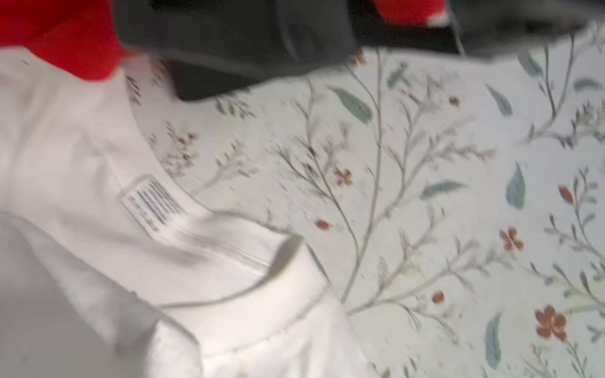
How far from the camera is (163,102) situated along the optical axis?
0.26 m

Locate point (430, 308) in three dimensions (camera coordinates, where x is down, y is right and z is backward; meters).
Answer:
(0.061, 0.065, -0.265)

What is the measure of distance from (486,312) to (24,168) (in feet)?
0.86

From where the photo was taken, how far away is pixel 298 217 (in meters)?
0.26

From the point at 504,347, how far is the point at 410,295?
0.05 meters

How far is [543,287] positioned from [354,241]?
0.365 feet

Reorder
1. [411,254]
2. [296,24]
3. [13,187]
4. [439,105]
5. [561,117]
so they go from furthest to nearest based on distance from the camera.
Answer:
[561,117] > [439,105] > [411,254] > [13,187] > [296,24]

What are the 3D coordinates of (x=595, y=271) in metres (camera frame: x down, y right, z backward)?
(0.046, 0.163, -0.312)

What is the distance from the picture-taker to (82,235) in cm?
21.2

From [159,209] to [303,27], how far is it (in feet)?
0.58

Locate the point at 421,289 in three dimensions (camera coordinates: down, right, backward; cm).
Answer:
(5.2, 6.1, -26.8)

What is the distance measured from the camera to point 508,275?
0.954 ft

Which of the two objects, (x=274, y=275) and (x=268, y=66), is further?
(x=274, y=275)

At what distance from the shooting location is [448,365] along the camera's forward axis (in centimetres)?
25.5

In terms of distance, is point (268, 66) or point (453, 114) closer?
point (268, 66)

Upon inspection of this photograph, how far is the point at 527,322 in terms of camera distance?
0.28m

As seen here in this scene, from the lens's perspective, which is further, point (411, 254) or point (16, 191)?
point (411, 254)

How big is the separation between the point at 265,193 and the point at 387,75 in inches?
4.87

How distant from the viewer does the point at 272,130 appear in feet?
0.91

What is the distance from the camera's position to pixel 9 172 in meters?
0.20

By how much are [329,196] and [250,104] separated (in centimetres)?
7.1

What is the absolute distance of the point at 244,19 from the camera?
8.1 cm

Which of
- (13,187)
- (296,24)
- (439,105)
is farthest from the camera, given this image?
(439,105)
